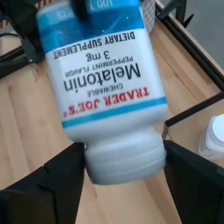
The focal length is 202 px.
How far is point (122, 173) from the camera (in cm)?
8.9
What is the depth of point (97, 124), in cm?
8.5
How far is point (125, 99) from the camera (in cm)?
8.5
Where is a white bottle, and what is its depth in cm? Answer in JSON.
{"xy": [103, 81], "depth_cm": 8.5}
